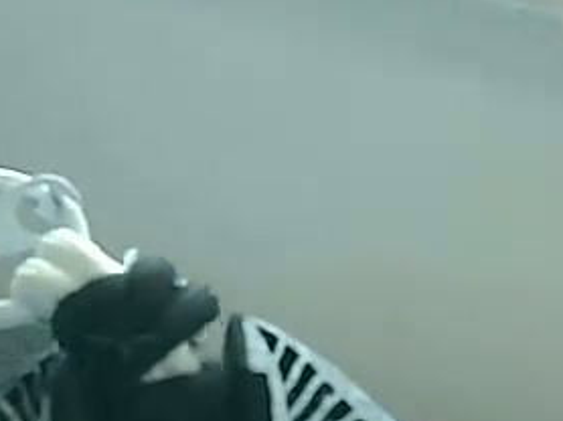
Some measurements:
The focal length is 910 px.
[request] From where this photo was taken, how far away is the point at (549, 413)? Roughly is fine.
[reply] 514 mm
[request] Tell me how far into the scene the point at (509, 110) sits, measured from the camera. Roughly is fine.
[reply] 459 mm
[request] Find the depth of the point at (561, 407). Roughly is fine.
[reply] 512 mm
[request] dist the point at (549, 413) to the point at (561, 407)? Roughly is fine.
[reply] 7 mm
[request] What distance is the point at (306, 298) from the camera at? Roughly is fine.
[reply] 507 mm
